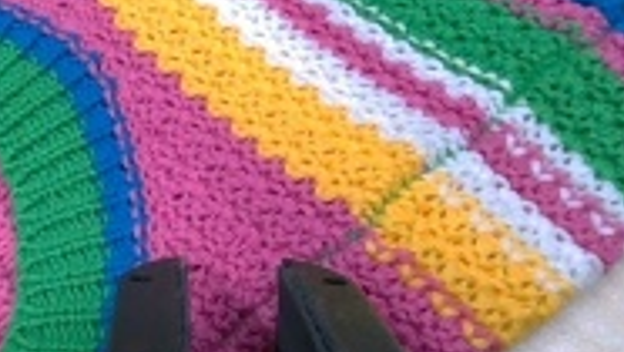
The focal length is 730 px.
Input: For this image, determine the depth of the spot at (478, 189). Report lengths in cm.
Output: 10.2
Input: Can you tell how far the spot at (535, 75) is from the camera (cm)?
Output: 10.9
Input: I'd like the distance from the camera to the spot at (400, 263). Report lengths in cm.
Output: 9.7
